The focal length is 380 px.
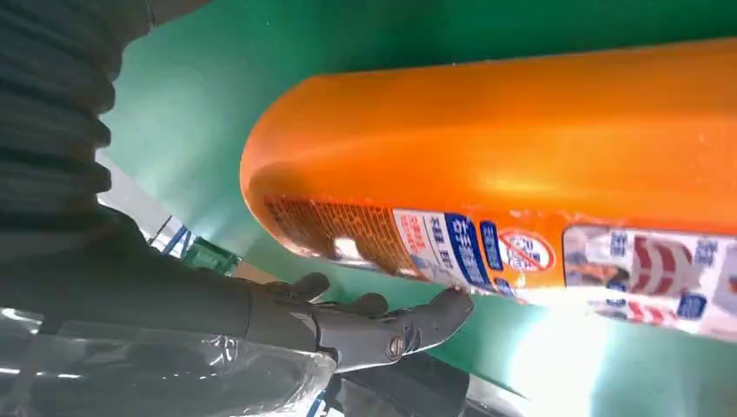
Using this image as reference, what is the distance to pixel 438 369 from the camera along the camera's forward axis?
628 mm

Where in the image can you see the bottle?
[521, 148]
